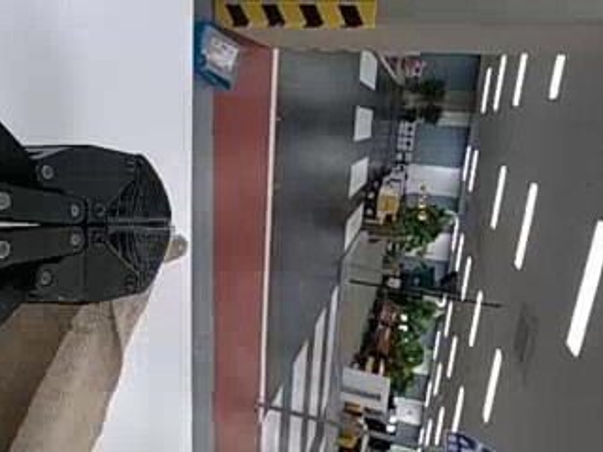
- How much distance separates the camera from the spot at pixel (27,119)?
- Roughly 0.30 meters from the viewpoint.
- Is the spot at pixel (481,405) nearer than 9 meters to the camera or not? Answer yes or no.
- Yes
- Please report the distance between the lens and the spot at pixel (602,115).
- The spot at pixel (602,115) sits about 3.83 meters away.
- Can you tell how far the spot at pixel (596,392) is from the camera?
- Roughly 3.24 meters from the viewpoint.
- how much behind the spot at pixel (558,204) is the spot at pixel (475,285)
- 4.65 meters, approximately.
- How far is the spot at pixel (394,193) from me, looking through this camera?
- Approximately 8.73 meters.
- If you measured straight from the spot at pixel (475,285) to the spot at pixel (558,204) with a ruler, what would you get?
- Somewhere around 5.03 meters.
